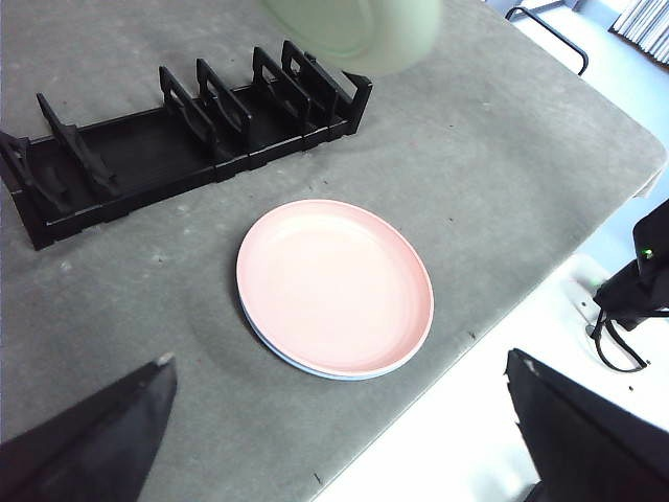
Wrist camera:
width across the pink plate ... 7.8 in
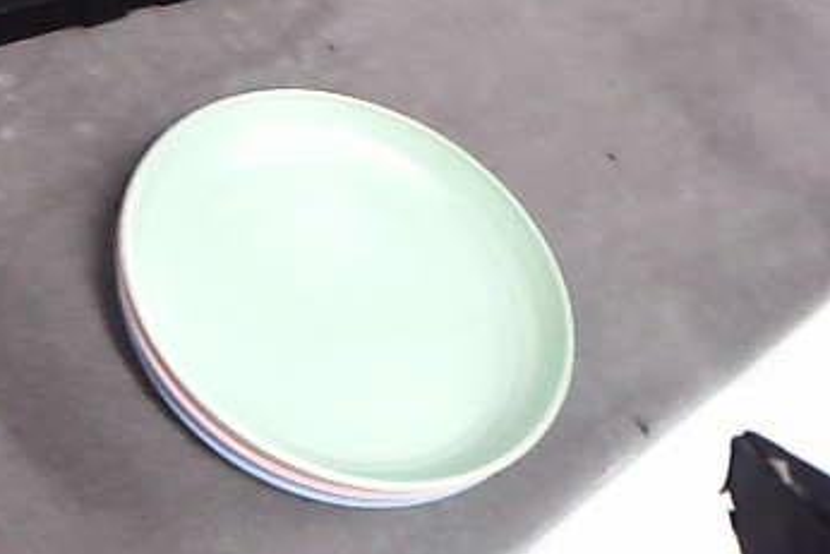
width across the pale green plate ... 8.1 in
